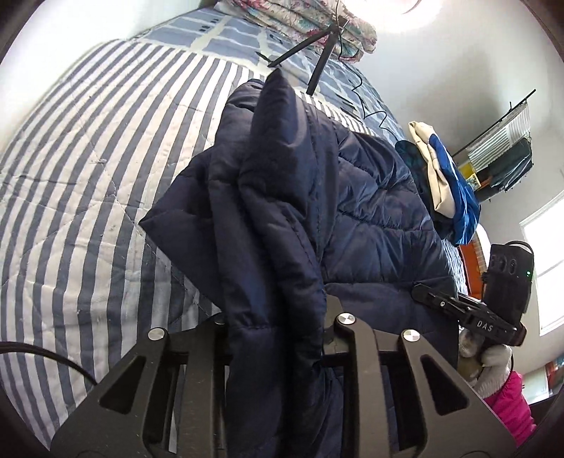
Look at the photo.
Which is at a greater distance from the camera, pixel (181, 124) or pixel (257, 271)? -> Pixel (181, 124)
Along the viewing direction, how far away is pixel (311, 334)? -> 70 millimetres
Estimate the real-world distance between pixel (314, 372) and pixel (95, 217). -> 147 millimetres
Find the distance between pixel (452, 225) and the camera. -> 370 millimetres
